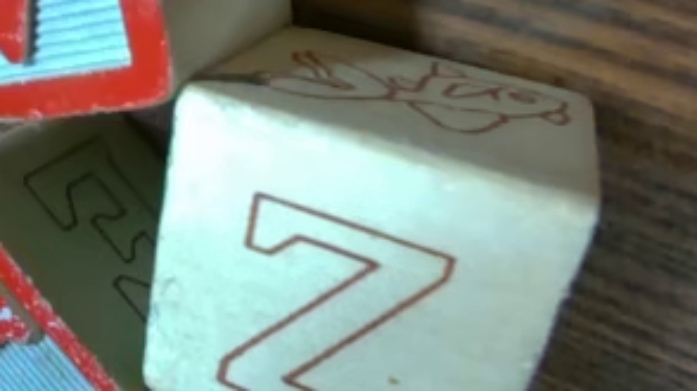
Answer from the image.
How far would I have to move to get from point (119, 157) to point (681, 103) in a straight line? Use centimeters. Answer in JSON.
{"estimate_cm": 5.7}
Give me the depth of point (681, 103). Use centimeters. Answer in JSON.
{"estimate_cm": 7.7}
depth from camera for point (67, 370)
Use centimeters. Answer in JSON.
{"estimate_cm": 7.0}
